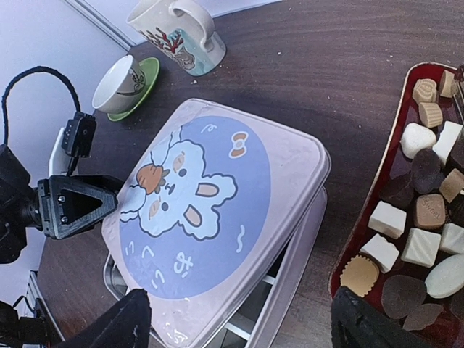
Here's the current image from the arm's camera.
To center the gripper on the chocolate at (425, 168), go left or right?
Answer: right
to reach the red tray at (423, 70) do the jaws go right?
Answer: yep
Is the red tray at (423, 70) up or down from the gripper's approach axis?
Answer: up
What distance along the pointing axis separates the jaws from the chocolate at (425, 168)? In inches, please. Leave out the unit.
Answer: 3.0
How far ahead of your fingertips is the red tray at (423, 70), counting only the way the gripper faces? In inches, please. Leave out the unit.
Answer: 5.3
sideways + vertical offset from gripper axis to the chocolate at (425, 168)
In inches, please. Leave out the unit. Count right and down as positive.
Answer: 5.7, -1.2
